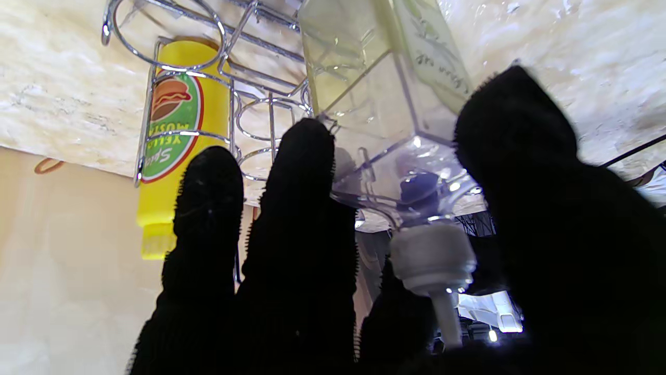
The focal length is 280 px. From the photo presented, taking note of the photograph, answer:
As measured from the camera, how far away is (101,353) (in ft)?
0.931

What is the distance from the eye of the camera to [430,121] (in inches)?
3.25

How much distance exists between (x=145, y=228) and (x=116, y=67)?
13.0 centimetres

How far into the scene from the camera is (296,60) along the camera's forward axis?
8.17 inches

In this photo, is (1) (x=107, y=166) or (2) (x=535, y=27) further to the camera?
(1) (x=107, y=166)

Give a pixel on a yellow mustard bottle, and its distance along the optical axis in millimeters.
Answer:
(174, 140), 158 millimeters

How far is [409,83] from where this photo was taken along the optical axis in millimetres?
86

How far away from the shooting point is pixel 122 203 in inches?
13.96

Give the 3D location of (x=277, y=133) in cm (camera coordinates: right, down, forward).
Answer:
(-4.8, -5.7, 31.0)

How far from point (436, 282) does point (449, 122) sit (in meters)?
0.047

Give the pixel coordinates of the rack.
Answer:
[230,67]

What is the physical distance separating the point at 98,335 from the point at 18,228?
0.423 feet

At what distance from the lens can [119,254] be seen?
1.089 ft

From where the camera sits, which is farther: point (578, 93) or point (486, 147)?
point (578, 93)

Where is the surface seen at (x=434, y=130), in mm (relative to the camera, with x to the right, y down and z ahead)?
(33, -16, 82)

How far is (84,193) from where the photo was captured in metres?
0.320

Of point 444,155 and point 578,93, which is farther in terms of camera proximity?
point 578,93

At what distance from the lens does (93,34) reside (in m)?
0.174

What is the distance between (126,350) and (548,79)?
0.508 metres
